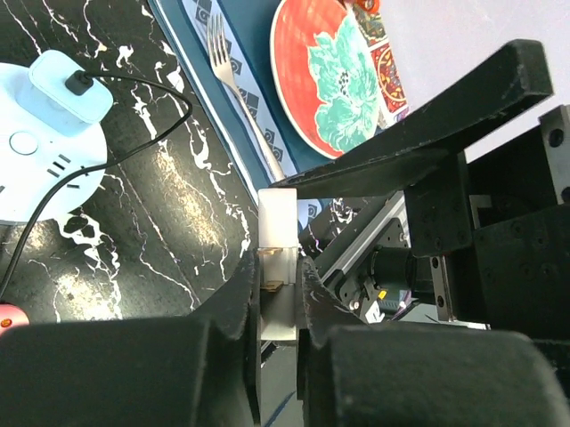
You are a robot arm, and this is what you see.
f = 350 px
Please compare the point at (298,227) and the point at (179,294) and say which is nearer to the camera.
Answer: the point at (179,294)
What is the distance between the camera and the point at (98,195)?
Answer: 0.274 meters
Camera distance of the point at (181,291)?
Answer: 0.320 meters
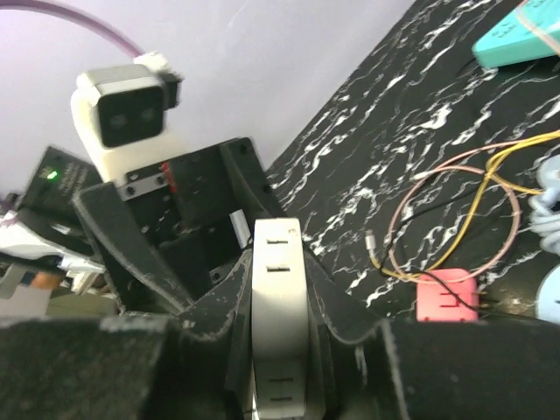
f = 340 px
Please compare the point at (254,72) and the point at (59,203) and say which is nearer to the camera.
Answer: the point at (59,203)
What is the distance between the camera and the point at (322,297)?
Answer: 0.093 meters
Camera distance of the point at (138,181)?
Answer: 0.210 meters
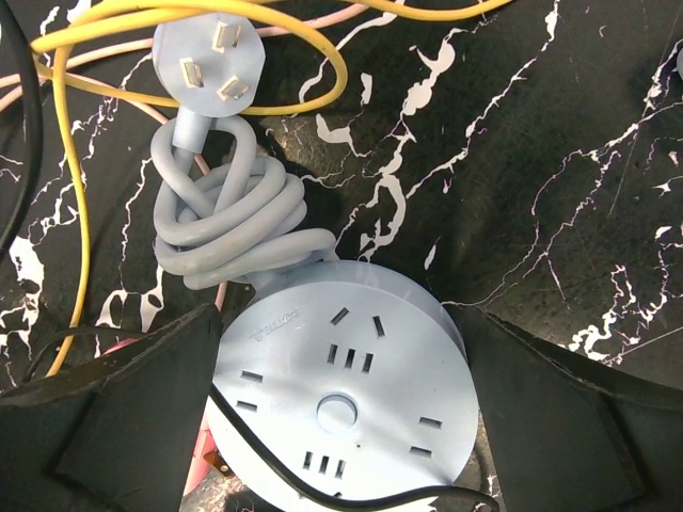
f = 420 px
Please compare the point at (37,315) and the point at (427,28) and say which is nearer to the camera.
Answer: the point at (427,28)
What is the distance between the camera and the point at (592,159)?
Answer: 0.153 meters
Camera distance of the point at (340,95)?
Answer: 0.159 meters
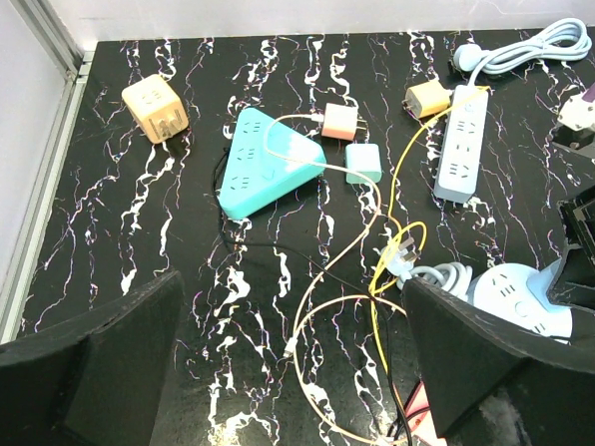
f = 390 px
Please compare the point at (151,261) and the point at (239,16) and say which is nearer to the camera.
Answer: the point at (151,261)
What is the distance between the camera and the point at (398,174)?
Answer: 0.500 meters
Camera distance of the point at (126,420)?
Answer: 0.097 meters
